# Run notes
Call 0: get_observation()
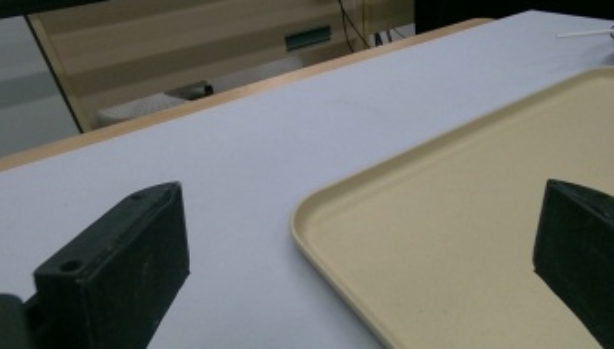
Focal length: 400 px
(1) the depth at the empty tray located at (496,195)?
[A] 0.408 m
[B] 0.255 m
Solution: B
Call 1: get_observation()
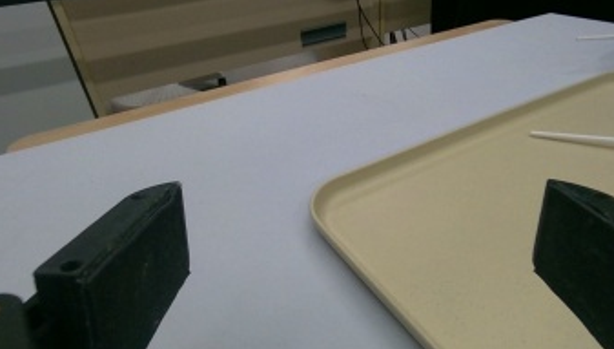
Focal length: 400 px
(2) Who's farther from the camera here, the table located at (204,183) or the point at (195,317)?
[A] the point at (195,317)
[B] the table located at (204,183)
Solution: B
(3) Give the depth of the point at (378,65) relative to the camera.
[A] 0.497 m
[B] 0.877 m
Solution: A
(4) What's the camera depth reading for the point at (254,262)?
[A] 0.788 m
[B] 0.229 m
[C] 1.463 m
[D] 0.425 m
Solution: B
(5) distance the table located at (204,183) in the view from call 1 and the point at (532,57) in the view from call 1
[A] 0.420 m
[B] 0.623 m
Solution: A
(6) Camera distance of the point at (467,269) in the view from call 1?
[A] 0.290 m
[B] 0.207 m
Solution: B
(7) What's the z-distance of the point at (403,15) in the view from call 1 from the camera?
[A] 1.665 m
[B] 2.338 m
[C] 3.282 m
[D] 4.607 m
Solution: A
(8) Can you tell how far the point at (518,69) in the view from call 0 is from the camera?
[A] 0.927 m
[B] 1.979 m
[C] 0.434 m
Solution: C
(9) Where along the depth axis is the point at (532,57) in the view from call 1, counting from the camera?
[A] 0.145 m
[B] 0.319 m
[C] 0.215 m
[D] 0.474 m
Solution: D
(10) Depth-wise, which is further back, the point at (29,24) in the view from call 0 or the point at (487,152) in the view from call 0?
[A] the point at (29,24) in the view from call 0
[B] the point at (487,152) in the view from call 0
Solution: A
